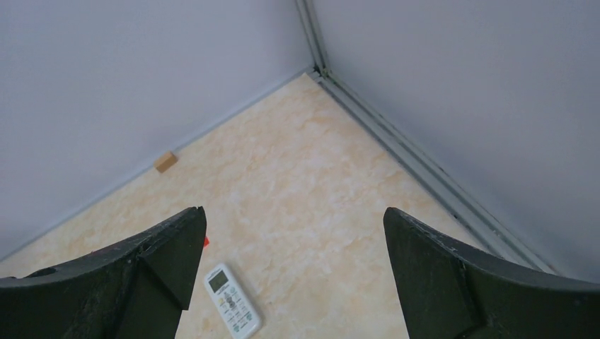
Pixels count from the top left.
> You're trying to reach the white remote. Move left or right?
left
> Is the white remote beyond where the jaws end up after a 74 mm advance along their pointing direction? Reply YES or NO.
NO
